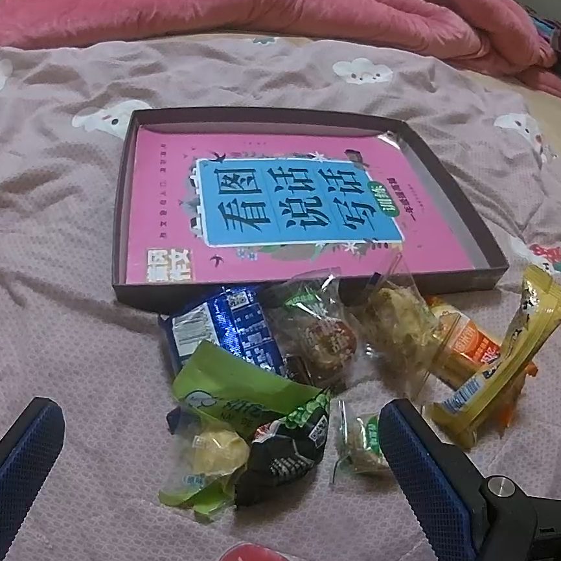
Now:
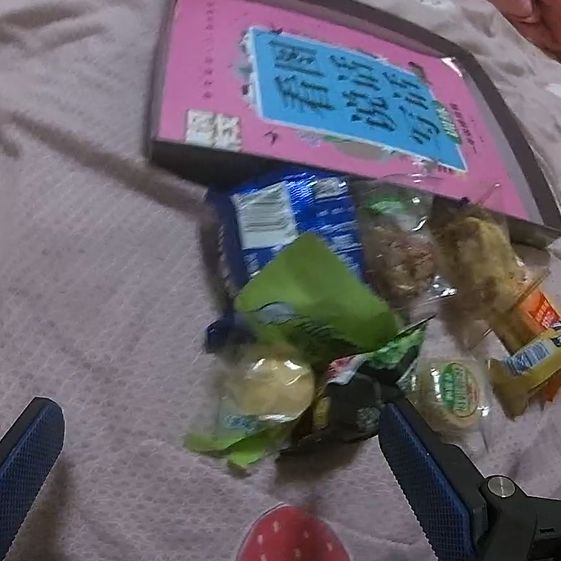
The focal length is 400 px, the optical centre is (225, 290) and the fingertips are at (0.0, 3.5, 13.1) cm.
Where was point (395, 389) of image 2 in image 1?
[310, 442]
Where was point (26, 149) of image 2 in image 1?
[30, 300]
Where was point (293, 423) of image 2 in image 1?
[231, 477]
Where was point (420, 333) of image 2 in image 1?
[325, 396]
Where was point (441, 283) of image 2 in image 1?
[371, 350]
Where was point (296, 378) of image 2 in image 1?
[228, 443]
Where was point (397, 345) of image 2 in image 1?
[304, 408]
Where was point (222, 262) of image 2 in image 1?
[172, 368]
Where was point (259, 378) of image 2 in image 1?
[202, 446]
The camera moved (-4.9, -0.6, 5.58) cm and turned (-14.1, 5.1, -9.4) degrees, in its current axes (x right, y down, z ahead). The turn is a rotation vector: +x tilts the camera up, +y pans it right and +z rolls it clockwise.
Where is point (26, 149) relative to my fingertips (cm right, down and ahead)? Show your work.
In image 1: (30, 300)
Lens distortion: too large to triangulate
Estimated depth: about 16.5 cm
Right of the camera: about -9.5 cm
Down from the camera: about -6.7 cm
Offset = (right, down, depth) - fingertips = (-9.5, -6.7, 16.5) - (0.0, 3.5, 13.1) = (-9.5, -10.2, 3.4) cm
Between the fingers? no
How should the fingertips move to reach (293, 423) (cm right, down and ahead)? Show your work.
In image 1: (231, 477)
Lens distortion: large, but it has little effect on this depth
Corrected for the turn = (231, 477) rotated by (14.1, -5.1, 9.4) degrees = (175, 364)
Disparity in x = 175 - 293 = -118 px
Pixels from centre = 175 - 225 = -50 px
Depth = (focal length * move right - pixels from centre * move ahead) / disparity = (400 * (-4.9) - (-50) * 5.58) / (-118) = (-1960 - (-279)) / (-118) = -1681 / (-118) = 14.2 cm
Right of the camera: about 2.5 cm
Down from the camera: about 5.0 cm
Offset = (right, down, depth) - fingertips = (2.5, 5.0, 14.2) - (0.0, 3.5, 13.1) = (2.5, 1.5, 1.1) cm
Between the fingers? maybe
